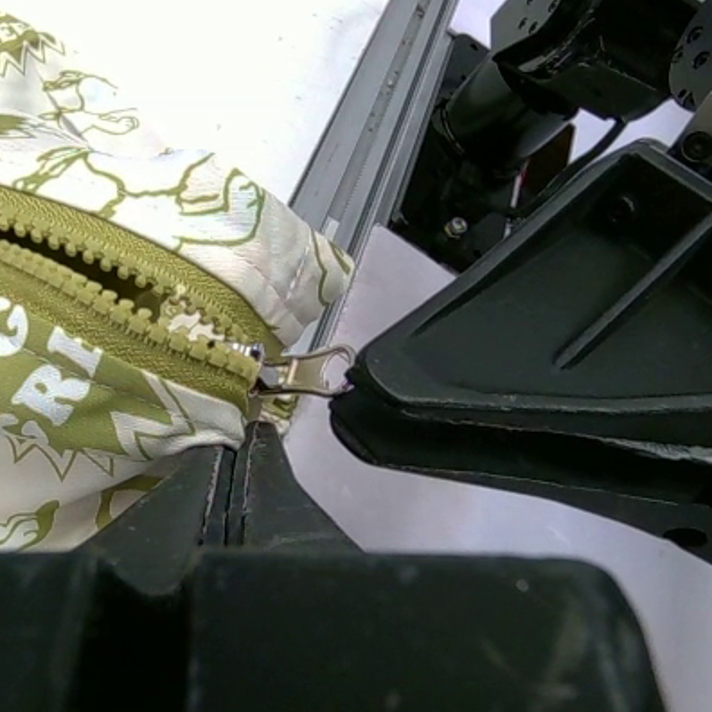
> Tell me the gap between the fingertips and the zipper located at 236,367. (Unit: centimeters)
2.7 centimetres.
